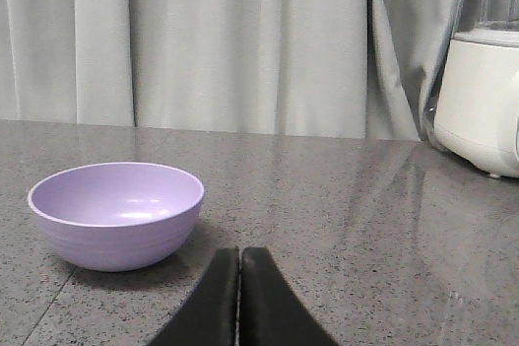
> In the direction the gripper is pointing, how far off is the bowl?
Roughly 28.9 cm.
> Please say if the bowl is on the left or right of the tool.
Left, that's it.
